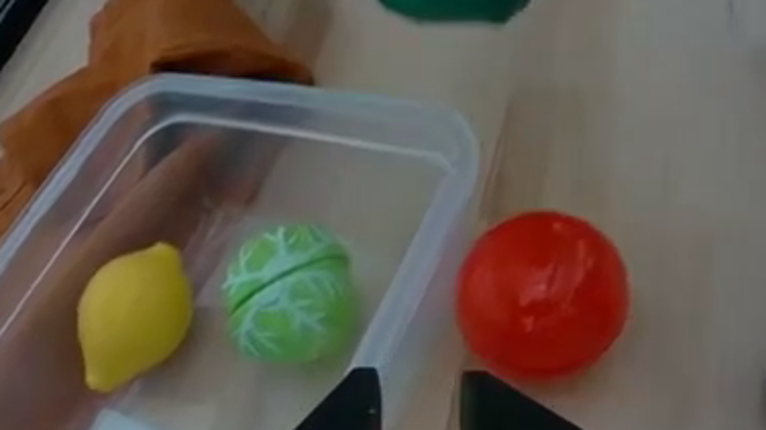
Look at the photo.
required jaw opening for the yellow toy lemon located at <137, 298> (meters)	0.046
